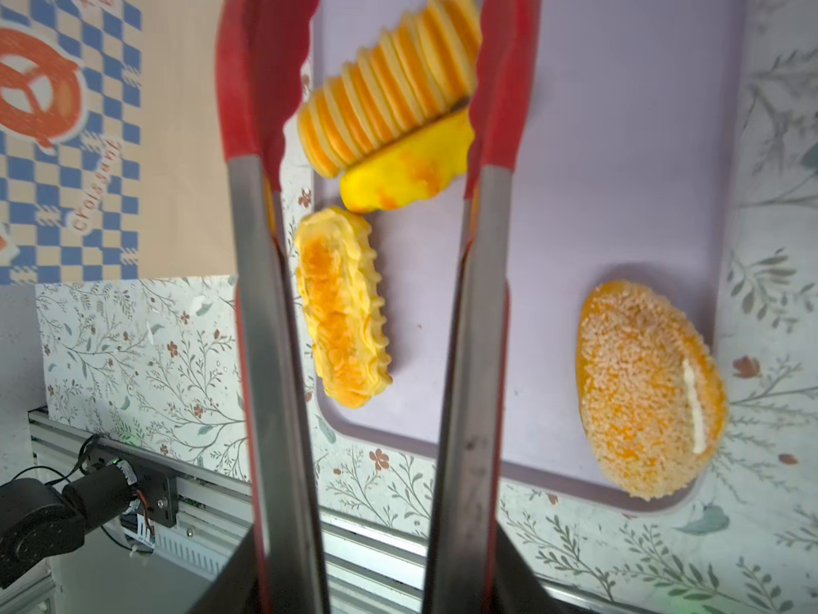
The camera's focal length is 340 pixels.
For the fingers to point straight at the tray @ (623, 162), how much horizontal and vertical travel is needed in mm? Reply in plain English.
Answer:
Jog 151 mm to the right and 63 mm up.
What's the fingertip-to-target distance if the target is the yellow-orange fake bread @ (651, 389) in mm? Reply in plain English.
Answer:
152 mm.
What is the projected distance from the fingertips to the tray along the approach direction in mm? Reply in plain English.
Answer:
I'd say 155 mm.
